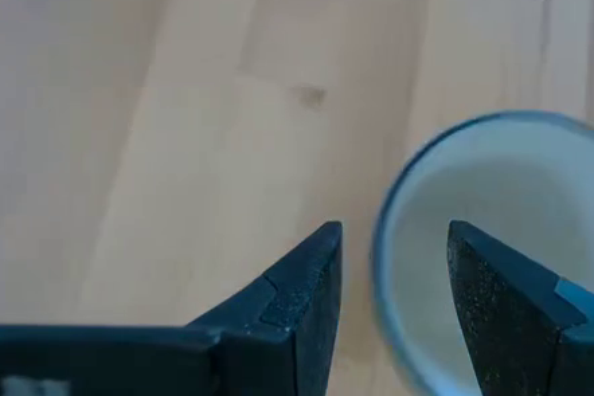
Along the gripper's pointing direction, the mug at 520,172 lies ahead of the fingertips by 2 centimetres.
Along its own axes, the gripper should go toward the mug at 520,172 by 4 centimetres to the right and 1 centimetre up.
